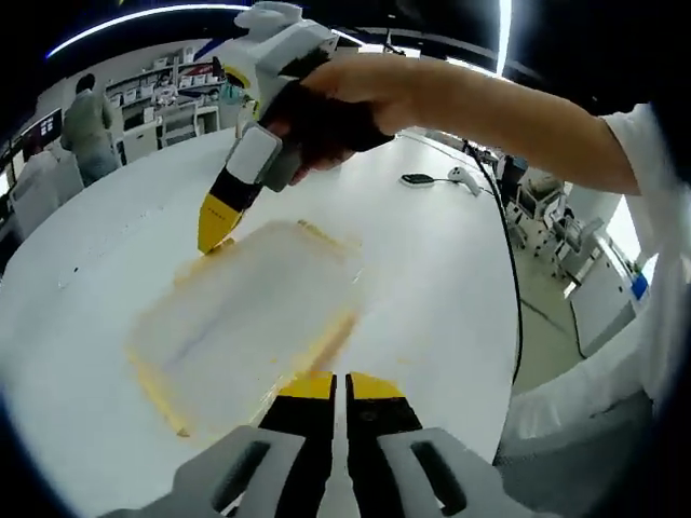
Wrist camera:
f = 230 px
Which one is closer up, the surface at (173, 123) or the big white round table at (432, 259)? The big white round table at (432, 259).
